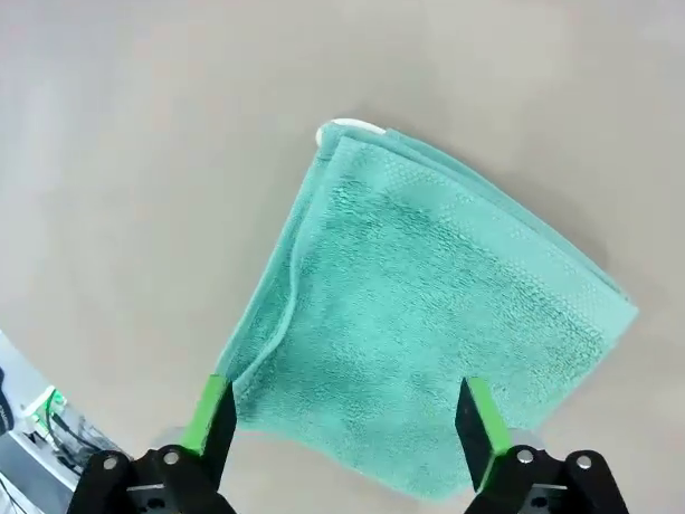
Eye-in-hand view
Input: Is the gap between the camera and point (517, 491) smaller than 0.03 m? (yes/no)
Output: no
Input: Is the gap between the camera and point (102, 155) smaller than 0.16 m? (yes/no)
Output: no
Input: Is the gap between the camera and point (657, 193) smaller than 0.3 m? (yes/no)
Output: yes
